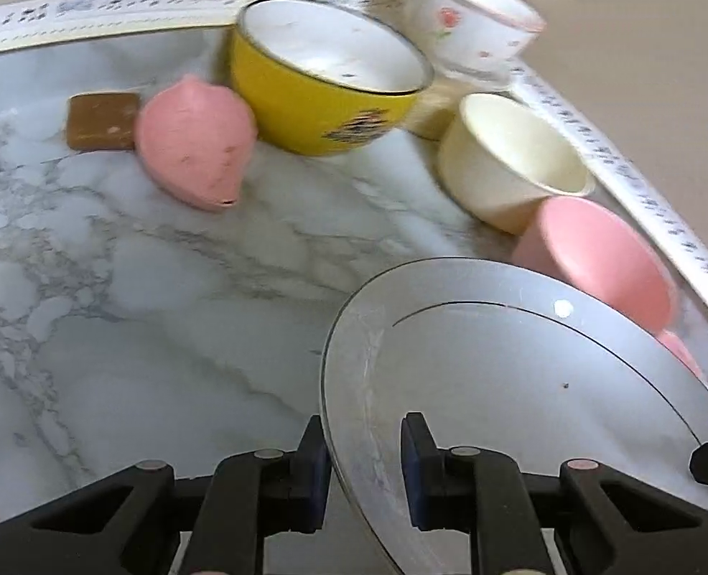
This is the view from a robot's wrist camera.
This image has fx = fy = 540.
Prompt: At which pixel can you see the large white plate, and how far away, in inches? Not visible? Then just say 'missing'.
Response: (525, 394), 8.0 in

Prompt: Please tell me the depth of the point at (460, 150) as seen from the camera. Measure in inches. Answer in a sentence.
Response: Looking through the camera, the point at (460, 150) is about 14.0 in away.

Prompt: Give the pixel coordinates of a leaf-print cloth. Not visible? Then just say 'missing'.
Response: missing

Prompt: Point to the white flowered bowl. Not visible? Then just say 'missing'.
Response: (470, 13)

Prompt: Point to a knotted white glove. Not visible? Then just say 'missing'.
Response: missing

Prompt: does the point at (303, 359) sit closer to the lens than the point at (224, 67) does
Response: Yes.

